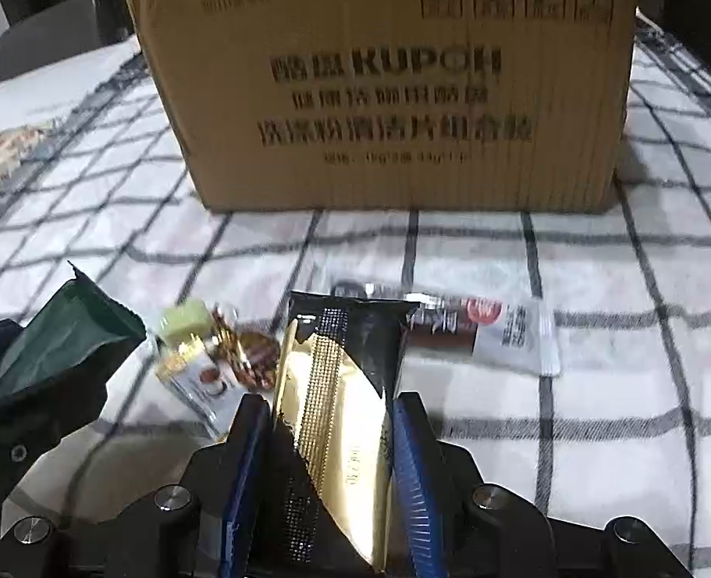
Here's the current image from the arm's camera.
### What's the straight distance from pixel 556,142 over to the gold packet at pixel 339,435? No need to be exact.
171mm

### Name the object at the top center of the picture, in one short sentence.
It is a cardboard box.

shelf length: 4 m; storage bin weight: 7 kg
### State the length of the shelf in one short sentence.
The shelf is 4 m long.

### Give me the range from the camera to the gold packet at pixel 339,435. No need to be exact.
116mm

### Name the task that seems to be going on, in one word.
Grasping

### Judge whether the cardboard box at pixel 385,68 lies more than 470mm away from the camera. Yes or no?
no

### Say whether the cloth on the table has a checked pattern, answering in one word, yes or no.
Yes

